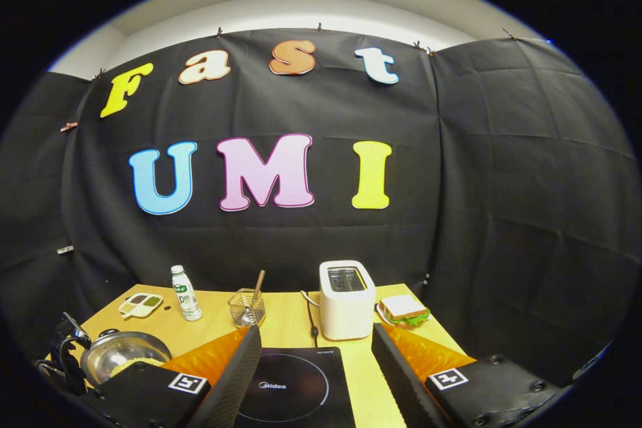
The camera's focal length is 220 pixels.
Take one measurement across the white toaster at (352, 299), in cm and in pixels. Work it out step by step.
True size ~ 12.6 cm
Endpoints: (319, 300), (374, 299)
Apparent size = sqrt((374 - 319)**2 + (300 - 299)**2) = 55 px
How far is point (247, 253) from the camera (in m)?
0.891
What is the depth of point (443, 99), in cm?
80.7
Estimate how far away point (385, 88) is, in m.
0.791
